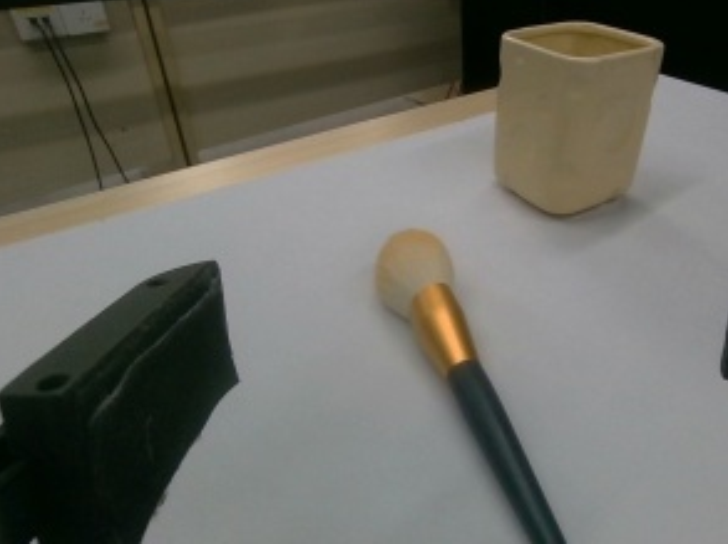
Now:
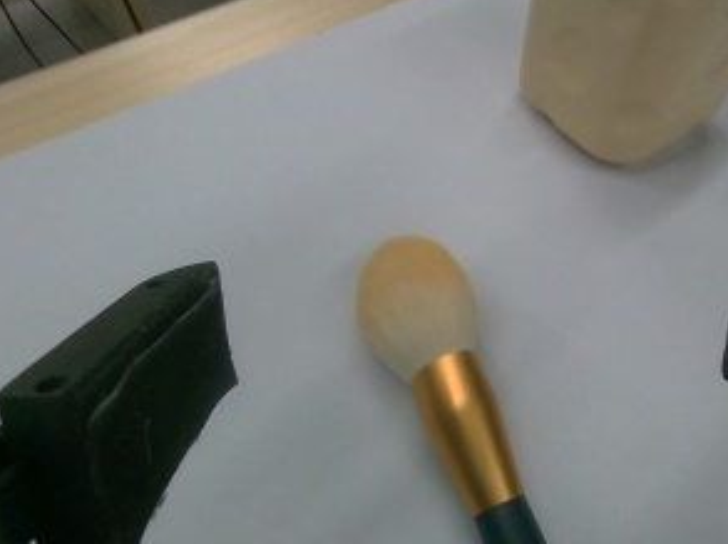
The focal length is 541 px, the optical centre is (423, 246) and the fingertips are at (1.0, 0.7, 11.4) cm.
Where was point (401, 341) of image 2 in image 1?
[403, 279]
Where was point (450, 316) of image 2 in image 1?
[435, 266]
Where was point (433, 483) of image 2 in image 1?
[419, 375]
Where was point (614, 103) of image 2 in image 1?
[551, 165]
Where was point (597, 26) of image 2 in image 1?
[533, 118]
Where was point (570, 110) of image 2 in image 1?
[526, 180]
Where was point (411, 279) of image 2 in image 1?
[411, 243]
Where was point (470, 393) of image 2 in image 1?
[445, 305]
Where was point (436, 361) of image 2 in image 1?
[423, 288]
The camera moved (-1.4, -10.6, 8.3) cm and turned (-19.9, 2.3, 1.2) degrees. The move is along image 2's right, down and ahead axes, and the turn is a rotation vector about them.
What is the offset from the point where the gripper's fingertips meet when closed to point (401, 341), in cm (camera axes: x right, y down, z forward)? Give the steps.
In image 1: (403, 279)
Lens distortion: small
Corrected for the turn = (403, 279) rotated by (19.9, -2.3, -1.2) degrees = (378, 87)
Disparity in y = 87 - 341 = -254 px
Pixels from centre = 87 - 246 = -159 px
Depth = (focal length × move down - pixels from centre × move ahead) / disparity = (541 × (-10.6) - (-159) × 8.3) / (-254) = (-5734.6 - (-1319.7)) / (-254) = -4414.9 / (-254) = 17.4 cm
Right of the camera = (x - centre x) × depth / focal length = (401 - 423) × 17.4 / 541 = -0.7 cm
Down from the camera = (y - centre y) × depth / focal length = (341 - 246) × 17.4 / 541 = 3.1 cm
Offset = (right, down, depth) - fingertips = (-0.7, 3.1, 17.4) - (1.0, 0.7, 11.4) = (-1.7, 2.4, 6.0) cm
If I closed now, would that point be between the fingertips? no
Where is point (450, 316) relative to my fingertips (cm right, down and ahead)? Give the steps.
In image 1: (435, 266)
Lens distortion: small
Corrected for the turn = (435, 266) rotated by (19.9, -2.3, -1.2) degrees = (411, 72)
Disparity in y = 72 - 316 = -244 px
Pixels from centre = 72 - 246 = -174 px
Depth = (focal length × move down - pixels from centre × move ahead) / disparity = (541 × (-10.6) - (-174) × 8.3) / (-244) = (-5734.6 - (-1444.2)) / (-244) = -4290.4 / (-244) = 17.6 cm
Right of the camera = (x - centre x) × depth / focal length = (450 - 423) × 17.6 / 541 = 0.9 cm
Down from the camera = (y - centre y) × depth / focal length = (316 - 246) × 17.6 / 541 = 2.3 cm
Offset = (right, down, depth) - fingertips = (0.9, 2.3, 17.6) - (1.0, 0.7, 11.4) = (-0.1, 1.6, 6.2) cm
If I closed now, would that point be between the fingertips? no
